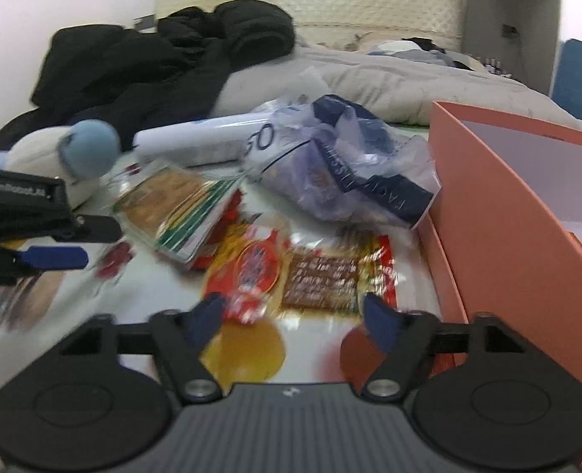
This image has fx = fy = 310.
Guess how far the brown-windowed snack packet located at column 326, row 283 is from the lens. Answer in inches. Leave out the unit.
9.0
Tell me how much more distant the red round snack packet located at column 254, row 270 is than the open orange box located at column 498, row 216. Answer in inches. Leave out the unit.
4.1
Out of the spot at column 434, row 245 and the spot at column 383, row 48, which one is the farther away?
spot at column 383, row 48
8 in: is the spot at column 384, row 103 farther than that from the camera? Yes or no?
yes
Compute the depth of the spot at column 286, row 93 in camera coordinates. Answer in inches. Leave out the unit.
17.5
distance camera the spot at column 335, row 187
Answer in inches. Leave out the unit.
9.6
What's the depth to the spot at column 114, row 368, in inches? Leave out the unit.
2.3
